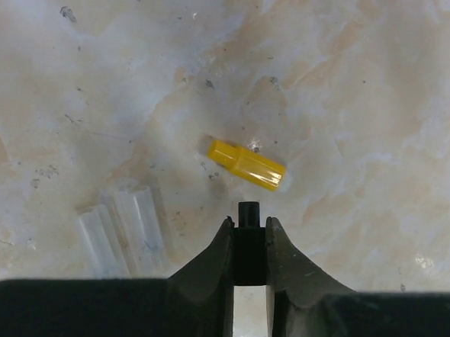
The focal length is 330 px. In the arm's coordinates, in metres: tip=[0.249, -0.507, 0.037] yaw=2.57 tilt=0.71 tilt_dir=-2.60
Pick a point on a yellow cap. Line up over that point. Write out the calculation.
Yellow cap: at (246, 164)
Spot straight below the gripper: (241, 214)
Gap right in the image: about -0.002 m
Gap up in the image: about 0.027 m
Image right, in the arm's axes = (cos(yaw), sin(yaw)) = (cos(2.57), sin(2.57)) = (-0.841, 0.541)
Image up, in the arm's axes = (-sin(yaw), cos(yaw)) = (-0.541, -0.841)
Move = gap right * image right + gap up * image up = -0.002 * (-0.841, 0.541) + 0.027 * (-0.541, -0.841) = (-0.013, -0.024) m
Goal = tip + move = (0.249, -0.507) + (-0.013, -0.024) = (0.236, -0.531) m
Length of the move = sqrt((-0.013)^2 + (-0.024)^2) = 0.027 m
Lined up before moving (within 0.02 m)? 0.027 >= 0.02, so no
